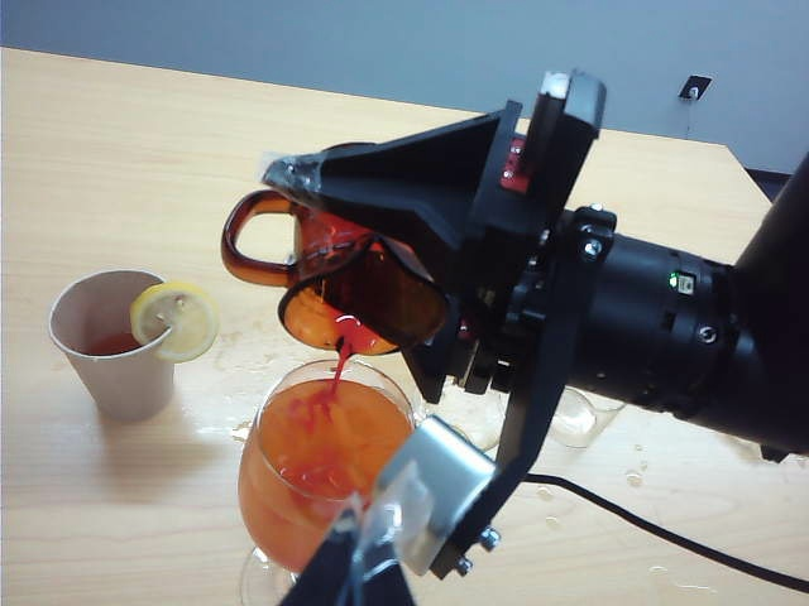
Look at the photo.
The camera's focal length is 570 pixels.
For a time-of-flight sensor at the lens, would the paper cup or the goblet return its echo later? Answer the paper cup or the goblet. the paper cup
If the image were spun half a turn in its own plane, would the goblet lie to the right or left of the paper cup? left
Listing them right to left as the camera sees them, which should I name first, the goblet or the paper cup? the goblet
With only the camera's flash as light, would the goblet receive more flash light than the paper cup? yes
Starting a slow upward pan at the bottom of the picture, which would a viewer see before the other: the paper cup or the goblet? the goblet
